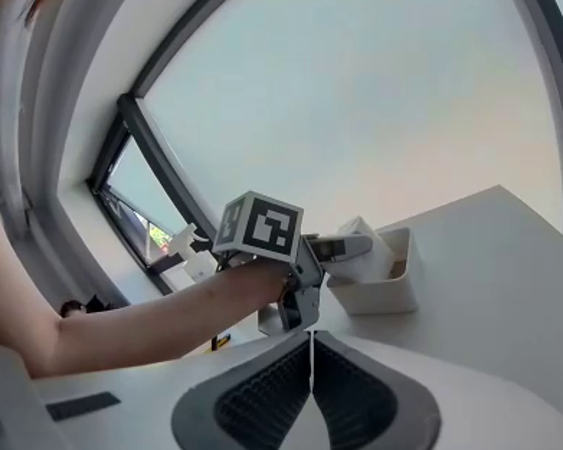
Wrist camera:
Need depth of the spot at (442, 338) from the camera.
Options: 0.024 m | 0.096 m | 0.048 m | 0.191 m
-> 0.191 m
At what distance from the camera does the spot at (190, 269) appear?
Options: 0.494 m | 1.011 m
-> 0.494 m
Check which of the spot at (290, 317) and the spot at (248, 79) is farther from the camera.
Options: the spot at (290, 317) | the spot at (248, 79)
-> the spot at (248, 79)
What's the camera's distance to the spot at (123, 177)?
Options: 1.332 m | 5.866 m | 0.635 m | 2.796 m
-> 1.332 m
